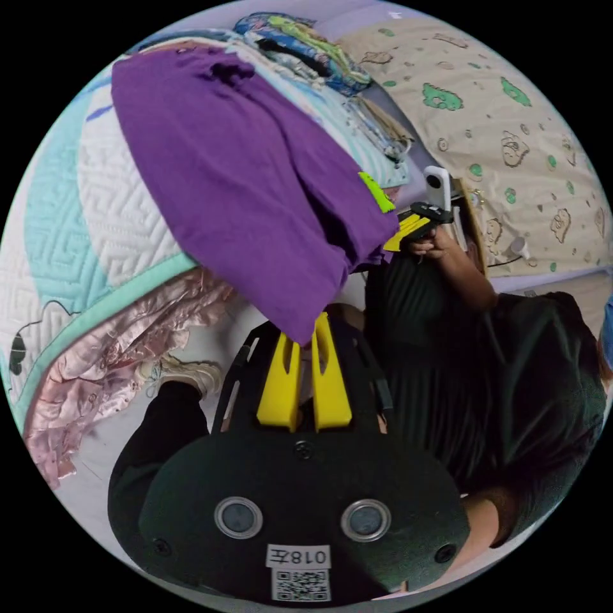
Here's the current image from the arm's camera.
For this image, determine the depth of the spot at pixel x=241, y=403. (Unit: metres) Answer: 0.066
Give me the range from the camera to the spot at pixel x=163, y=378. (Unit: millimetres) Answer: 473
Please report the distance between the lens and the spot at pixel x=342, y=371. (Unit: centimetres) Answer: 8.0
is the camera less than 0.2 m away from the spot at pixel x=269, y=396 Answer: yes
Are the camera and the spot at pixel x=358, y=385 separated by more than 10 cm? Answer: no
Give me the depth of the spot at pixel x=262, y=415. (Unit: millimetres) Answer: 62
